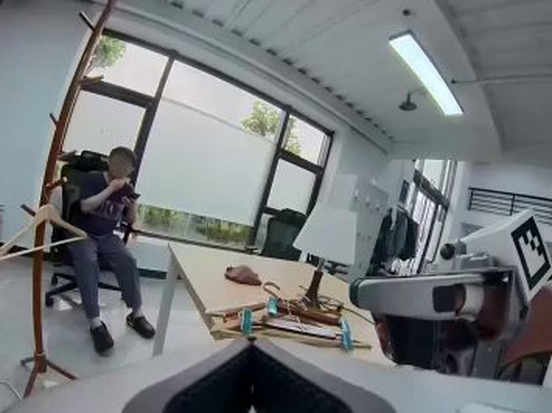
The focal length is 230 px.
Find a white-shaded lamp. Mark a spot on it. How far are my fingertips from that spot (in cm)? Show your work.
Where the fingertips would meet: at (263, 329), depth ≈ 11.0 cm
White-shaded lamp: at (327, 236), depth ≈ 72.2 cm
Ahead = object depth − fingertip depth = 72.2 − 11.0 = 61.2 cm
Right of the fingertips ≈ 24.7 cm
Down from the fingertips ≈ -0.7 cm
Straight-line distance = √(ahead² + right² + down²) = √(61.2² + 24.7² + (-0.7)²) = 66.0 cm
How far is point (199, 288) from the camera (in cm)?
70.8
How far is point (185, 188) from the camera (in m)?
2.776
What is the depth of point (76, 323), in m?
1.310
